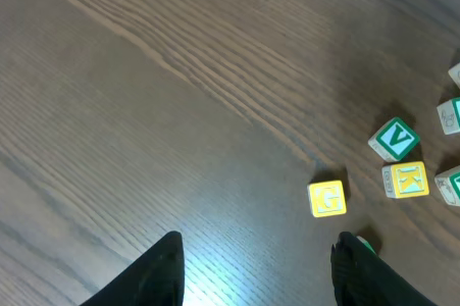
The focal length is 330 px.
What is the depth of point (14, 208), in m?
0.358
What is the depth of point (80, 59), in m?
0.378
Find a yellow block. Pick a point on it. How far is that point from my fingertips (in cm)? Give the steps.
Where the fingertips would meet: pixel (251, 251), depth ≈ 9.5 cm
Yellow block: pixel (410, 186), depth ≈ 29.7 cm
Ahead = object depth - fingertip depth = 29.7 - 9.5 = 20.2 cm
Right of the fingertips ≈ 14.1 cm
Down from the fingertips ≈ 1.3 cm
Distance = sqrt(ahead^2 + right^2 + down^2) = sqrt(20.2^2 + 14.1^2 + 1.3^2) = 24.7 cm
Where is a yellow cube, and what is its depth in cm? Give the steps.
Position in the image: (326, 191)
Opposite edges: (324, 181), (329, 215)
Span in pixels = sqrt((329 - 324)^2 + (215 - 181)^2) = 34 px
Physical span ≈ 3.0 cm
Depth = focal length * physical span / span in pixels = 330 * 3.0 / 34 = 29.1 cm
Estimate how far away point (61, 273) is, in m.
0.344
